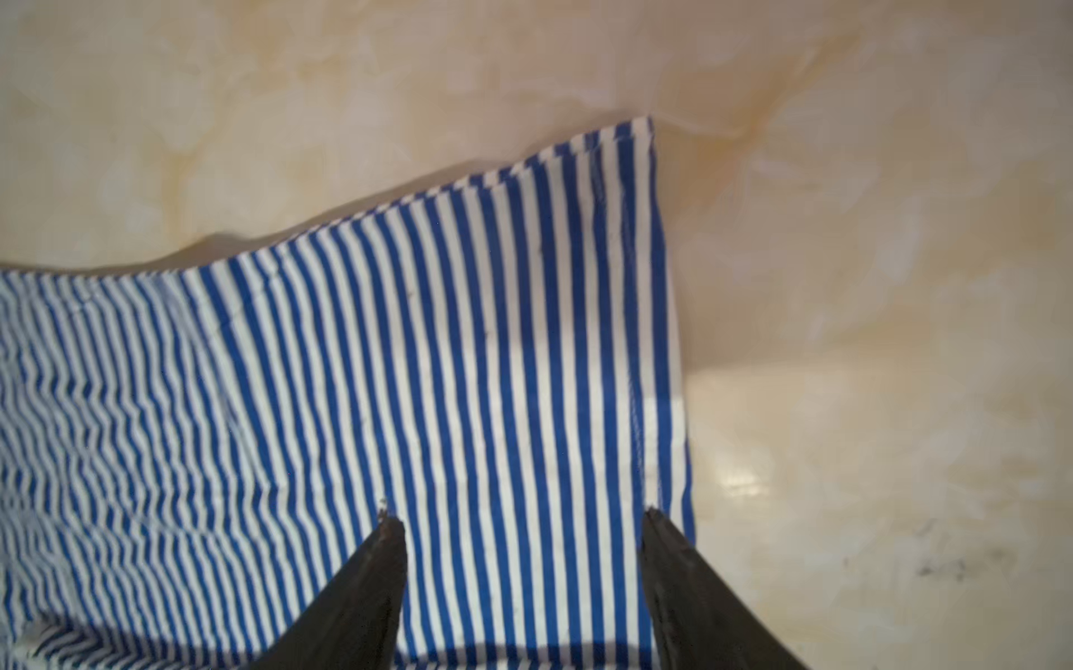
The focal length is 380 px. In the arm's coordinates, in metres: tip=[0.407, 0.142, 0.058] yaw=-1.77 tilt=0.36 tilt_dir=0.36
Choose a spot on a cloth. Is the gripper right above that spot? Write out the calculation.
Cloth: at (406, 347)
Going straight down, the gripper lands at: (552, 450)
Offset right in the image ≈ -0.056 m
Offset up in the image ≈ 0.035 m
Image right, in the arm's axes = (cos(yaw), sin(yaw)) = (cos(-1.77), sin(-1.77)) = (-0.198, -0.980)
Image up, in the arm's axes = (-sin(yaw), cos(yaw)) = (0.980, -0.198)
Move = offset right × image right + offset up × image up = -0.056 × (-0.198, -0.980) + 0.035 × (0.980, -0.198) = (0.045, 0.048) m
Target = tip + move = (0.407, 0.142) + (0.045, 0.048) = (0.452, 0.190) m
Distance to move = √(0.045² + 0.048²) = 0.066 m
Lined up (within 0.02 m)? 0.066 ≥ 0.02, so no
